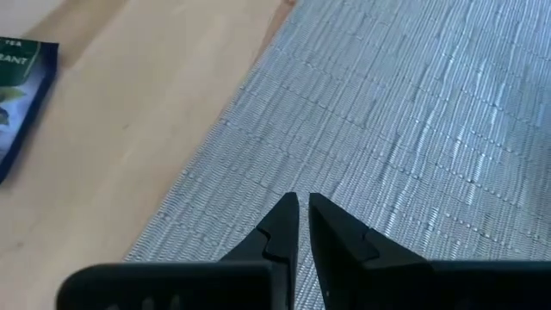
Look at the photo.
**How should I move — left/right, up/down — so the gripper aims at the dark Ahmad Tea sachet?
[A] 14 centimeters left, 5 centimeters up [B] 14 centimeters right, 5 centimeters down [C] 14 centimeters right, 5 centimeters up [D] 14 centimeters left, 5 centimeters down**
A

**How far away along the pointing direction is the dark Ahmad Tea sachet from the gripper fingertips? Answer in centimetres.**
5 centimeters

